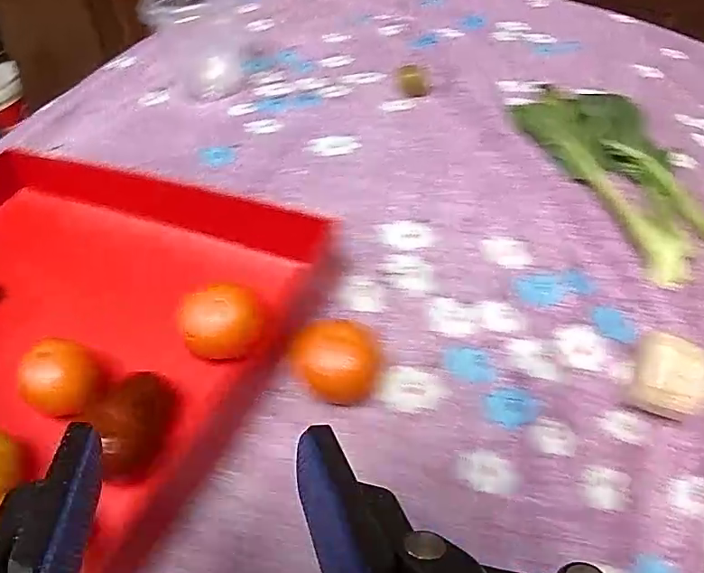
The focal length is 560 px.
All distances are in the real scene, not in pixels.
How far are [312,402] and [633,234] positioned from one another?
200 millimetres

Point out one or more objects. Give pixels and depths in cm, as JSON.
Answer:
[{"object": "loose orange", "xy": [336, 361], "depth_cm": 20.1}]

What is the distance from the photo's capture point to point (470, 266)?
0.269 m

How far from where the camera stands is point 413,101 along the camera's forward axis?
0.385 meters

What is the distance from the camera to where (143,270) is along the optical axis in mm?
263

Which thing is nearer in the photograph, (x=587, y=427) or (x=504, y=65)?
(x=587, y=427)

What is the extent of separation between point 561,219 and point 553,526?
17.0 cm

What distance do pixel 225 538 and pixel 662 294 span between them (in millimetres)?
236

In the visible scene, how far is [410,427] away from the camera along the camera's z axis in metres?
0.209

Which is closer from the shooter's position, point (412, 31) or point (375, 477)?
point (375, 477)

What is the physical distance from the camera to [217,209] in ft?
0.863

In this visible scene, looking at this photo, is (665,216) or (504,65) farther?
(504,65)

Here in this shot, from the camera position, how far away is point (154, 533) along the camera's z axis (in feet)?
0.524

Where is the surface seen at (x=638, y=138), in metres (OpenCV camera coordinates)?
(0.199, -0.095, 0.328)

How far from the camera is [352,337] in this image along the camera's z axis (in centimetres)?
20.7

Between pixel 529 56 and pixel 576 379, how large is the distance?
0.338 m

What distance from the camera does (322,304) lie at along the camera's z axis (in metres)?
0.249

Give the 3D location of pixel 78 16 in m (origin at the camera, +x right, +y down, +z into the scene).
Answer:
(-0.701, -0.755, 1.254)
